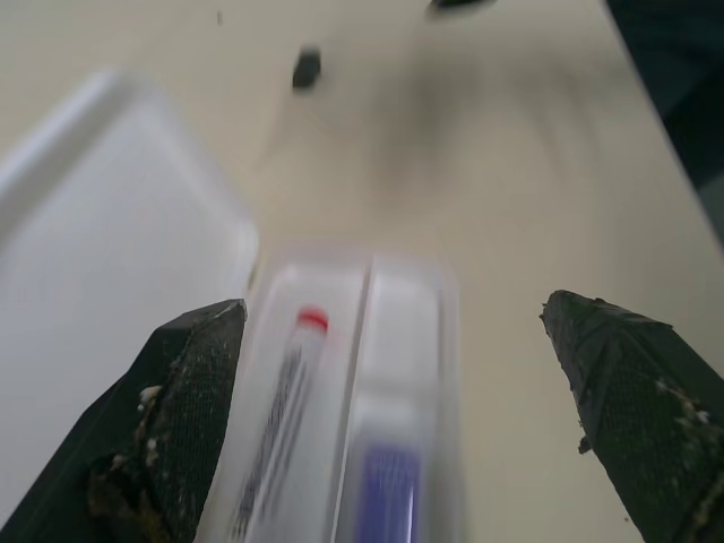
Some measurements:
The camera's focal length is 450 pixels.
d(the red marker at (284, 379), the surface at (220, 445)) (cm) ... 9
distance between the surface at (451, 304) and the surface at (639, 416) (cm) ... 14
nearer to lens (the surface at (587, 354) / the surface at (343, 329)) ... surface at (587, 354)
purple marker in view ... yes
